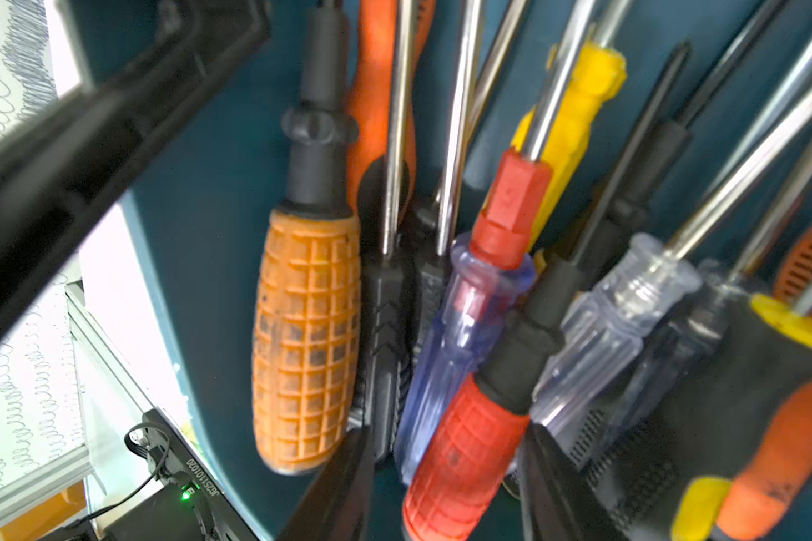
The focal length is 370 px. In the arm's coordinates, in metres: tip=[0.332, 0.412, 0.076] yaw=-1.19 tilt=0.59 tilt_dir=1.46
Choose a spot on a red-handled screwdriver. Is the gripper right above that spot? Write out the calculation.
Red-handled screwdriver: at (467, 463)
Spot straight below the gripper: (442, 449)
Offset right in the image ≈ 0.009 m
Offset up in the image ≈ 0.003 m
Image right, in the arm's axes = (cos(yaw), sin(yaw)) = (cos(-1.19), sin(-1.19)) = (0.372, -0.928)
Image up, in the arm's axes = (-sin(yaw), cos(yaw)) = (0.928, 0.372)
Move = offset right × image right + offset up × image up = 0.009 × (0.372, -0.928) + 0.003 × (0.928, 0.372) = (0.006, -0.007) m
New position = tip + move = (0.332, 0.412) + (0.006, -0.007) = (0.338, 0.405) m
Length of the move = √(0.006² + (-0.007)²) = 0.009 m
Lined up (within 0.02 m)? 0.009 < 0.02, so yes
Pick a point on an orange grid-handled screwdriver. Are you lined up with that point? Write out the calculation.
Orange grid-handled screwdriver: at (309, 340)
Spot straight below the gripper: (442, 449)
Offset right in the image ≈ -0.028 m
Offset up in the image ≈ 0.027 m
Image right, in the arm's axes = (cos(yaw), sin(yaw)) = (cos(-1.19), sin(-1.19)) = (0.372, -0.928)
Image up, in the arm's axes = (-sin(yaw), cos(yaw)) = (0.928, 0.372)
Move = offset right × image right + offset up × image up = -0.028 × (0.372, -0.928) + 0.027 × (0.928, 0.372) = (0.015, 0.036) m
New position = tip + move = (0.332, 0.412) + (0.015, 0.036) = (0.347, 0.448) m
Length of the move = √(0.015² + 0.036²) = 0.039 m
Lined up (within 0.02 m)? 0.039 ≥ 0.02, so no
